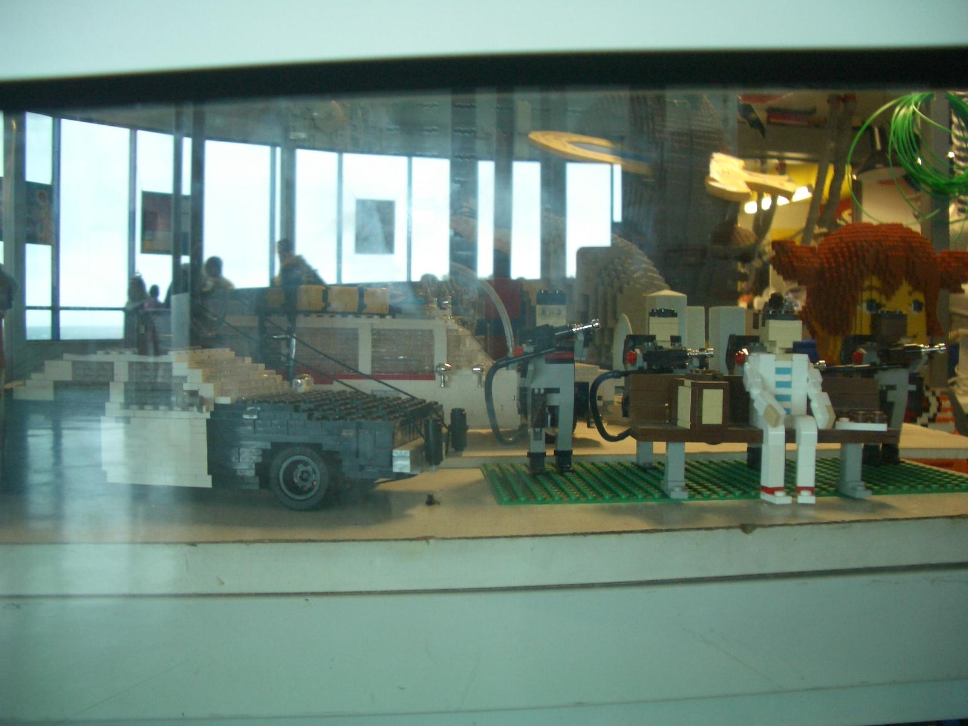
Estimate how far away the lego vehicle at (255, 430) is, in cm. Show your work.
Edge pixels: (13, 389), (443, 454)
Physical span ≈ 21.8 cm
Span in the image = sqrt((443 - 13)^2 + (454 - 389)^2) = 435 px
Focal length ≈ 980 px
Depth = focal length * physical span / span in the image = 980 * 21.8 / 435 = 49.1 cm
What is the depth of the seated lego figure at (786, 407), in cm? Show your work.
Edge pixels: (777, 319), (804, 503)
Physical span ≈ 8.9 cm
Span in the image = sqrt((804 - 777)^2 + (503 - 319)^2) = 186 px
Depth = focal length * physical span / span in the image = 980 * 8.9 / 186 = 46.9 cm
